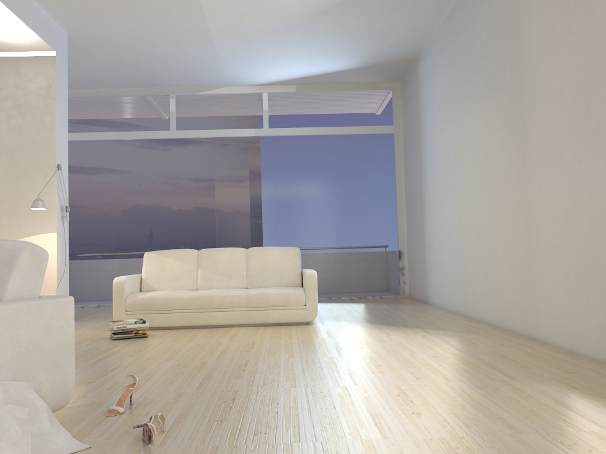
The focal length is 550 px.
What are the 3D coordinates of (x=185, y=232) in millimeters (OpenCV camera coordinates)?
(-3152, 140, 14616)

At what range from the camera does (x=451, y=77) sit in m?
6.40

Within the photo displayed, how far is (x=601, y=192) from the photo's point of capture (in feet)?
11.4

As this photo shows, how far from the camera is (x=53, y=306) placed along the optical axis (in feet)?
8.01

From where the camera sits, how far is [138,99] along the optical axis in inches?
369

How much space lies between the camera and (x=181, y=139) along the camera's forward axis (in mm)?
14686

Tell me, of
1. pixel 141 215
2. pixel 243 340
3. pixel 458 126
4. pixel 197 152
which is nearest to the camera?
pixel 243 340

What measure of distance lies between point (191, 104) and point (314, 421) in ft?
27.0

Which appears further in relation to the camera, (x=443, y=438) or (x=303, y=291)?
(x=303, y=291)

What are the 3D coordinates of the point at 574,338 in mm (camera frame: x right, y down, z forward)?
(1904, 778, 3835)

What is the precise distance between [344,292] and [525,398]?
629 centimetres

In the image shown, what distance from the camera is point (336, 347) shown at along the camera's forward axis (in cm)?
436

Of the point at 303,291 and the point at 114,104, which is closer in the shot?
the point at 303,291

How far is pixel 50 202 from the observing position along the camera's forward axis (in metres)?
6.32

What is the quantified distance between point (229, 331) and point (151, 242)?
909cm

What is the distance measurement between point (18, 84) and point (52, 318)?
499cm

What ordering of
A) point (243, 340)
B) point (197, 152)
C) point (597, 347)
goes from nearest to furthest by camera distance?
point (597, 347) < point (243, 340) < point (197, 152)

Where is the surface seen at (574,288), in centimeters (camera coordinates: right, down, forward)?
(189, 43, 382)

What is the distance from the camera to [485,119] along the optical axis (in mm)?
5398

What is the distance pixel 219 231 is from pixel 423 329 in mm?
4605

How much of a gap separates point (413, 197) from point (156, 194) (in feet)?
26.0

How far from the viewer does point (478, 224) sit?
565 centimetres

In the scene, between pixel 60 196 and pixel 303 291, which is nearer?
pixel 303 291
